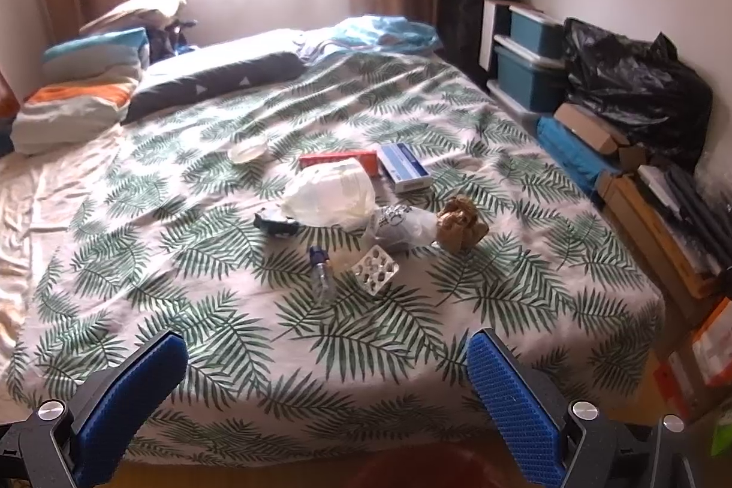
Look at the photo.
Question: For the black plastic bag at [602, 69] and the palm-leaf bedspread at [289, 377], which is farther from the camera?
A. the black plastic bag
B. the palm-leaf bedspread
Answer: A.

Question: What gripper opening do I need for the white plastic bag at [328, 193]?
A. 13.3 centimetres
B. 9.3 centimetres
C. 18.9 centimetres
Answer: B.

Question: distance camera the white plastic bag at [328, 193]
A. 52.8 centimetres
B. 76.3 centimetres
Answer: A.

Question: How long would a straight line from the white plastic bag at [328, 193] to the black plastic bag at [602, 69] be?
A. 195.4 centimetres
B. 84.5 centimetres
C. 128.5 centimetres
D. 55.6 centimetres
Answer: C.

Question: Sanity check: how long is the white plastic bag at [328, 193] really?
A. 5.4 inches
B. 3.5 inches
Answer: A.

